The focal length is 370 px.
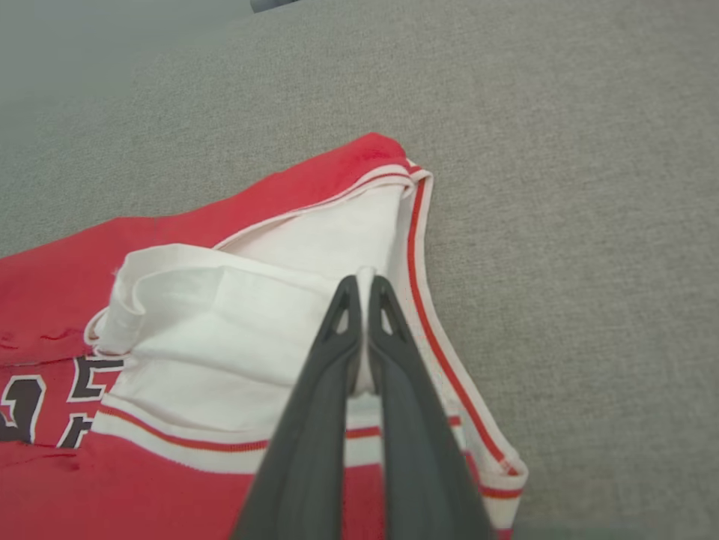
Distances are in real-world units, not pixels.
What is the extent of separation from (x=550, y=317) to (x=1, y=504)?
26.0cm

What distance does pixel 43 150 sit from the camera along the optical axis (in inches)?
11.56

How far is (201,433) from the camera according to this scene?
152mm

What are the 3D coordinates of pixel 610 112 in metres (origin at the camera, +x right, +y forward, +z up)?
(0.127, 0.178, 0.079)

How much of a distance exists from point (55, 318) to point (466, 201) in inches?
8.88

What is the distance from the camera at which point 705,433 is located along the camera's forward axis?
0.411ft

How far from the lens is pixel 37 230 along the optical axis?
24.8cm

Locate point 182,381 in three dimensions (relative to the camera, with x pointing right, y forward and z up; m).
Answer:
(-0.077, 0.160, -0.048)

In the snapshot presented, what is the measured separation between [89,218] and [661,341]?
316 mm

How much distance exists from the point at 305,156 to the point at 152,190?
103 millimetres

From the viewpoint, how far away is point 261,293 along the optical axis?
0.150m

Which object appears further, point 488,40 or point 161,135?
point 161,135

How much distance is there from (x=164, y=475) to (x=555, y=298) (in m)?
0.178

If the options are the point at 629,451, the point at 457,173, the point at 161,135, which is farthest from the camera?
the point at 161,135

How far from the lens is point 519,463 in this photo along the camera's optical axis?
0.436 feet

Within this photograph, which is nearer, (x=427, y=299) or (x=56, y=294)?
(x=427, y=299)

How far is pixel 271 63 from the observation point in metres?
0.261

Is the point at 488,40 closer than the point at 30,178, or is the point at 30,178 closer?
the point at 488,40

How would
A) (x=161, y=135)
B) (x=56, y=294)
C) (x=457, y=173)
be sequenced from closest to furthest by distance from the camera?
(x=457, y=173)
(x=56, y=294)
(x=161, y=135)

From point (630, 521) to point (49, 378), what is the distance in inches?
10.69

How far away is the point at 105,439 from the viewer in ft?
0.533

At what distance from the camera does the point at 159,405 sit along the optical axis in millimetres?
161

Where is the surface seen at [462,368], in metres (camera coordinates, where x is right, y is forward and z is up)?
(0.042, 0.148, -0.040)
